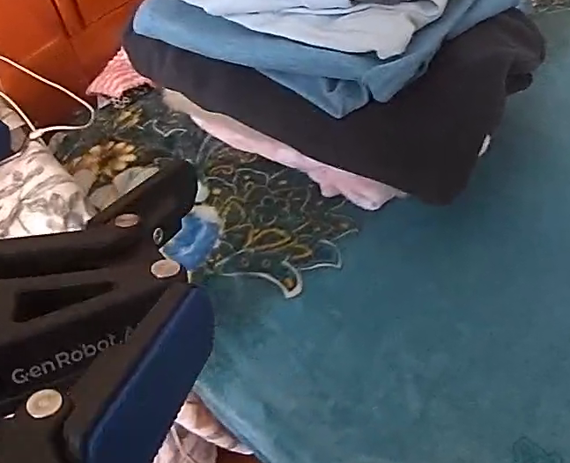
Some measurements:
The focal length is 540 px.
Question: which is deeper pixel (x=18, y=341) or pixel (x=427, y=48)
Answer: Pixel (x=427, y=48) lies farther out.

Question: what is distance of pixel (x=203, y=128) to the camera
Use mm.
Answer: Its depth is about 632 mm.

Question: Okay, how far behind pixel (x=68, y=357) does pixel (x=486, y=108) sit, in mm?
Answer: It's 220 mm farther away.

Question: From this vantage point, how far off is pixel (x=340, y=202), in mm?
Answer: Pixel (x=340, y=202) sits about 483 mm away.

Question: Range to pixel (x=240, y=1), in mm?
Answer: The depth is 409 mm.

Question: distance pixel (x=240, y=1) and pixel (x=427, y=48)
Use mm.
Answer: It comes to 165 mm.

